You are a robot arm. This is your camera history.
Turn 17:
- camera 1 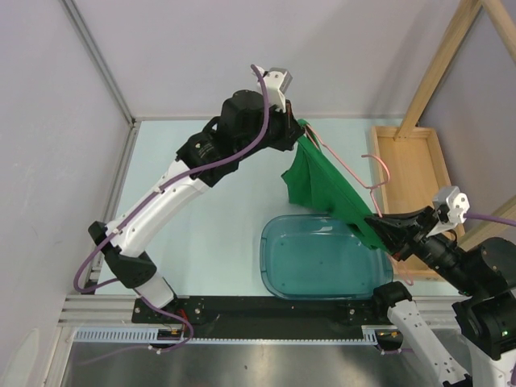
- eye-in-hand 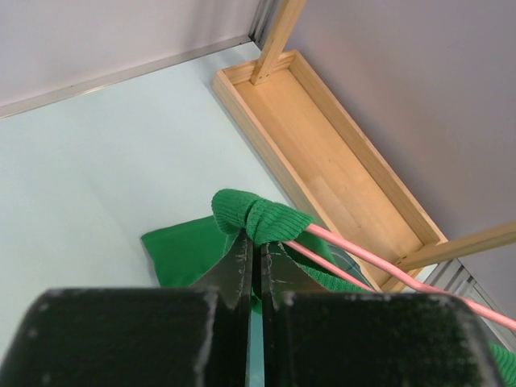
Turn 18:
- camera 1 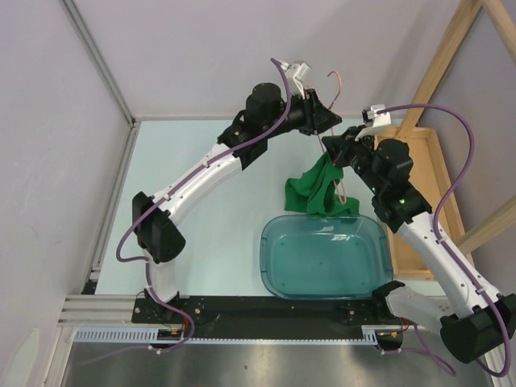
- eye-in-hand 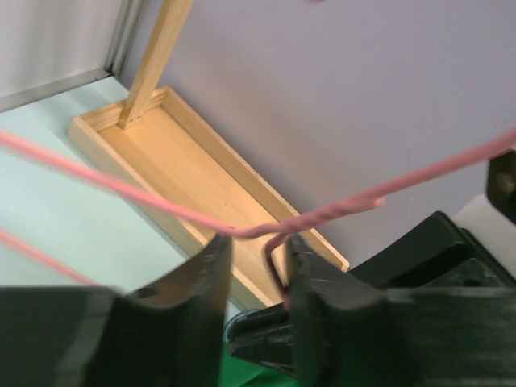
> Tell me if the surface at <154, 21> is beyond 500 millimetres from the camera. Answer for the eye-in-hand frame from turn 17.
Yes.
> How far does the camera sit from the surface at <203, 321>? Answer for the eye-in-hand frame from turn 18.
Around 70 millimetres.
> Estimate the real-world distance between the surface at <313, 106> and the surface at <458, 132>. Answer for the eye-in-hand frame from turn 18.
Around 252 millimetres.
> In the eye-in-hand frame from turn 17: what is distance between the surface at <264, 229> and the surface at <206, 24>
Around 724 millimetres.
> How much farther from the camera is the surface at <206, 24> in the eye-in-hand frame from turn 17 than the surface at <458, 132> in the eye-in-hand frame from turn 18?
194 millimetres.
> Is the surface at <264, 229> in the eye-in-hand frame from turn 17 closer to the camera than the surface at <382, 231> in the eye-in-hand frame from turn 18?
Yes.
